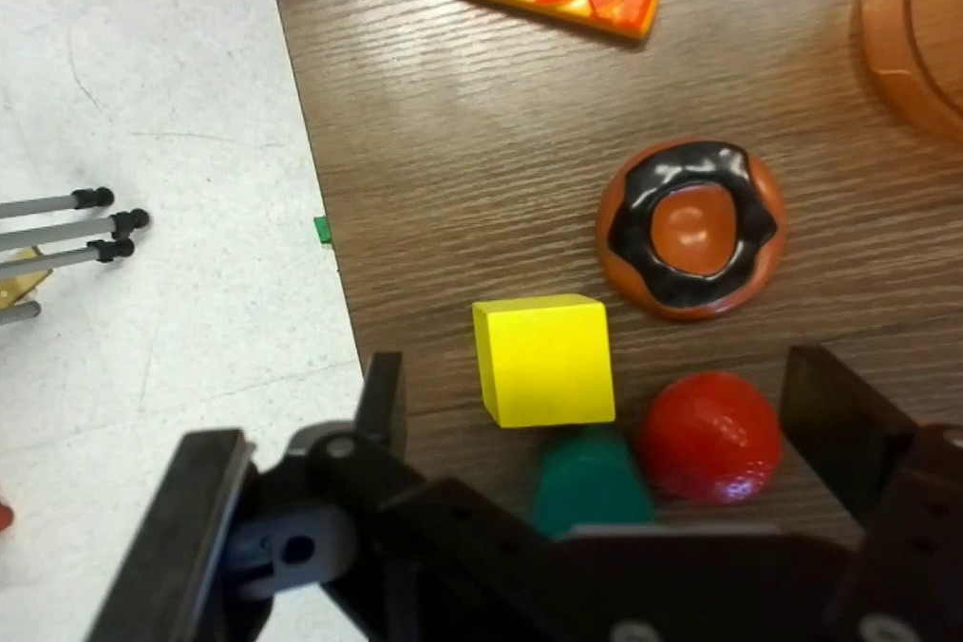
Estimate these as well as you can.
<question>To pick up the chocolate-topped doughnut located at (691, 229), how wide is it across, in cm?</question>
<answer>About 5.8 cm.</answer>
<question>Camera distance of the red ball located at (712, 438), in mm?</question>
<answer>About 217 mm.</answer>
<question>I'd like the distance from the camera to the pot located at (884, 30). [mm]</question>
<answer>About 190 mm.</answer>
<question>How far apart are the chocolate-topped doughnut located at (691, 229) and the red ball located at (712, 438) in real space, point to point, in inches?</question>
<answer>About 2.6 in.</answer>
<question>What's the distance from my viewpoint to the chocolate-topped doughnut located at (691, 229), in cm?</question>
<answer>About 22.0 cm.</answer>
